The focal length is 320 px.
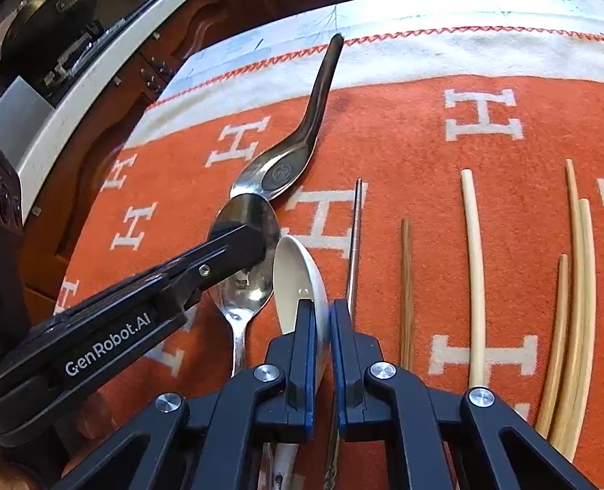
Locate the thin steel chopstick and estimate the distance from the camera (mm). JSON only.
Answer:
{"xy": [357, 230], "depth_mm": 154}

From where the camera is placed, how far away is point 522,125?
0.14 m

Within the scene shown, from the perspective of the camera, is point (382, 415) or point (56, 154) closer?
point (382, 415)

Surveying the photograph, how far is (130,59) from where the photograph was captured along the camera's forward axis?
0.40 metres

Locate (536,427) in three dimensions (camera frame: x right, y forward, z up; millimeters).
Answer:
(88, 82, -72)

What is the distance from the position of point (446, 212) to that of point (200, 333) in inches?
5.63

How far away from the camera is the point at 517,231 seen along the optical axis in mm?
119

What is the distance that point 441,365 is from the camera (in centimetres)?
11.2

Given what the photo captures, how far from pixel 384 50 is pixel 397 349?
21.8cm

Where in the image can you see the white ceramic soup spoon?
(298, 269)

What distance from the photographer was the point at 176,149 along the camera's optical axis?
0.27 meters

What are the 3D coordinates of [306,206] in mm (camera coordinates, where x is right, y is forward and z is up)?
(3, 174, 21)

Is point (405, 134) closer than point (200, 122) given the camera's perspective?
Yes

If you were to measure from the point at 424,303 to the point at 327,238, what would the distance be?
59 mm

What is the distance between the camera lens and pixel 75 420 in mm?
94

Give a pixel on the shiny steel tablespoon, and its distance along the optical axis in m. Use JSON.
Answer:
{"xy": [248, 219], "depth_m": 0.159}

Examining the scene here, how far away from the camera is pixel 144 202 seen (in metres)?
0.25

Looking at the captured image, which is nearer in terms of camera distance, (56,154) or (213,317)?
(213,317)

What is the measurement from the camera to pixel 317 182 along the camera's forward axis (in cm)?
17.9

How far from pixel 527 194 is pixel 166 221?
0.23 metres
